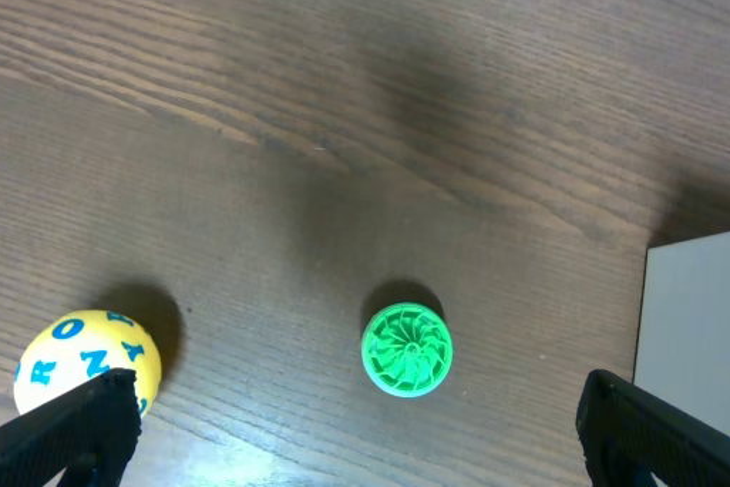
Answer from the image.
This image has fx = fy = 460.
[request] After swapping the green disc with the yellow ball, is the green disc on the left or right side of the yellow ball, as seen by the camera?
[reply] Left
[request] If the green disc had been mistakenly moved to exactly where the yellow ball is, which way would it need to go back in the image, right or left?
[reply] Right
